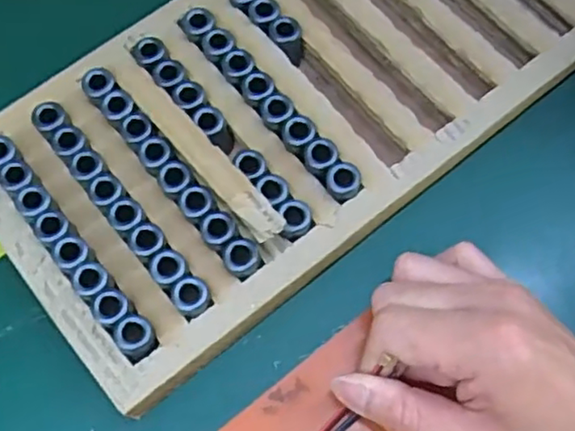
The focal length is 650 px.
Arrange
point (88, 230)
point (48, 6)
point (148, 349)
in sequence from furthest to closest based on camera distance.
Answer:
1. point (48, 6)
2. point (88, 230)
3. point (148, 349)

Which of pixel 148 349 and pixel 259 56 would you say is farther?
pixel 259 56

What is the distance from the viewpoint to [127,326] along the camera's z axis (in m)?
0.299

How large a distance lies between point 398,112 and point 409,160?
0.029 meters

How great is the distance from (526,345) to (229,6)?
0.244 meters

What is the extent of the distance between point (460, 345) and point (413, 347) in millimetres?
19

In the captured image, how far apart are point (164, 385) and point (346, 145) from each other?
0.147 meters

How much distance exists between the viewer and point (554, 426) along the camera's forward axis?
0.241m

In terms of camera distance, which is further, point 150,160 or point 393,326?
point 150,160

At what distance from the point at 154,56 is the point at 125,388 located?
0.173 m

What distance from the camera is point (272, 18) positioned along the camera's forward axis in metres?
0.359

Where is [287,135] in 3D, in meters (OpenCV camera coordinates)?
(0.000, -0.041, 0.335)

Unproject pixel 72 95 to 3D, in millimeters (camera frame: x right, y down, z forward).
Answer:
(-115, -64, 358)

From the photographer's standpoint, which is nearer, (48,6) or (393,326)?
(393,326)

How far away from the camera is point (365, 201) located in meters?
0.323

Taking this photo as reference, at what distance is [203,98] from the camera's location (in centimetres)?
34.4

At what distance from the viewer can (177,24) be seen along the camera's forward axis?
36.7 centimetres

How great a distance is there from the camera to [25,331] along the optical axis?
33.7 centimetres

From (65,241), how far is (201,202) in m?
0.068

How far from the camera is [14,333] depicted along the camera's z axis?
1.103 feet

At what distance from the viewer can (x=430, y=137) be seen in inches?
13.15

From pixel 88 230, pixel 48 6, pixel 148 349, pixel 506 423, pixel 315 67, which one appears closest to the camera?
pixel 506 423

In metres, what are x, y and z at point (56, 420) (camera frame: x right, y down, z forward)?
(-0.113, 0.100, 0.319)
